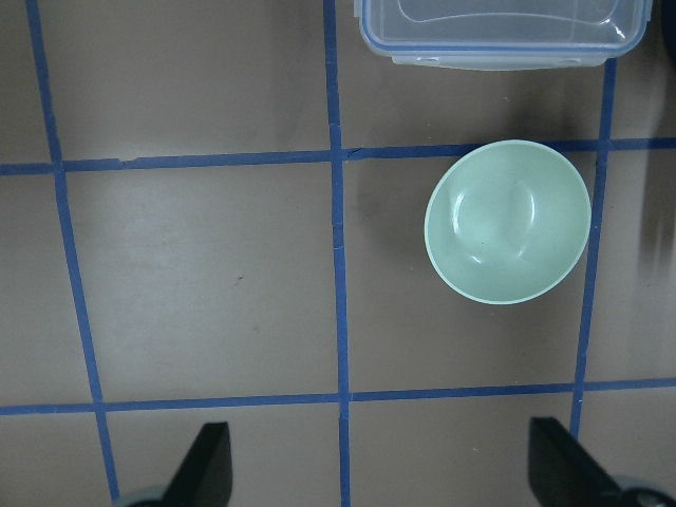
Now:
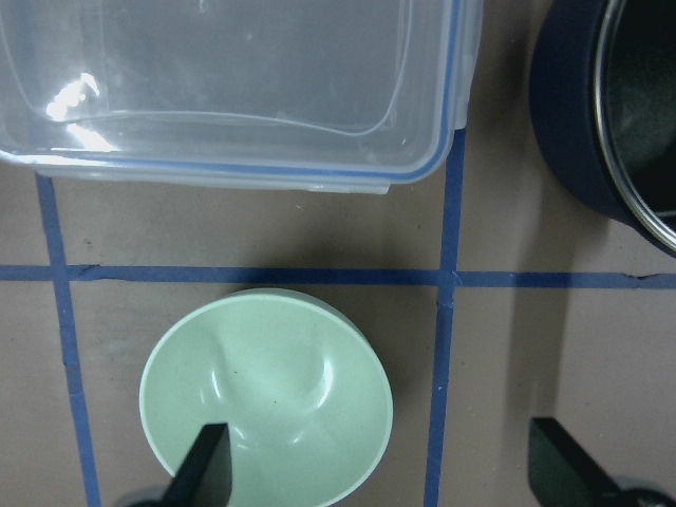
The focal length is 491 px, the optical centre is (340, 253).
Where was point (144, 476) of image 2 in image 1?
[382, 308]
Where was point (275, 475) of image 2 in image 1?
[495, 286]
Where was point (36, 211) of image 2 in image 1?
[324, 110]
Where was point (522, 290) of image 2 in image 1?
[653, 152]
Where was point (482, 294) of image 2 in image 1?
[626, 155]
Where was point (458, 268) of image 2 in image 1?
[611, 137]
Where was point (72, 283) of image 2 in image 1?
[344, 162]
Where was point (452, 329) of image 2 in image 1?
[606, 182]
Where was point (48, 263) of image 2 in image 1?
[329, 148]
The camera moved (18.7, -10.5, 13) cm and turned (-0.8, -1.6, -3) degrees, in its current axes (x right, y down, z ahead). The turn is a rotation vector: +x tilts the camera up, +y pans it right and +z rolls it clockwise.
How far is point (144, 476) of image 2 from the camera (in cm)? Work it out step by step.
Same point in image 1: (382, 308)
Lens distortion: small
With the camera's turn undone = (382, 308) rotated by (0.8, 1.6, 3) degrees = (393, 304)
Shift in x = 393 − 144 = 249 px
Pixels from centre = 393 − 340 = 53 px
Depth = (focal length × move right − pixels from centre × move ahead) / shift = (491 × 18.7 − 53 × 13) / 249 = (9181.7 − 689) / 249 = 8492.7 / 249 = 34.1 cm
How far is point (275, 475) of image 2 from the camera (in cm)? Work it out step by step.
Same point in image 1: (495, 286)
Lens distortion: small
With the camera's turn undone = (495, 286) rotated by (0.8, 1.6, 3) degrees = (508, 288)
Shift in x = 508 − 275 = 233 px
Pixels from centre = 508 − 340 = 168 px
Depth = (focal length × move right − pixels from centre × move ahead) / shift = (491 × 18.7 − 168 × 13) / 233 = (9181.7 − 2184) / 233 = 6997.7 / 233 = 30.0 cm
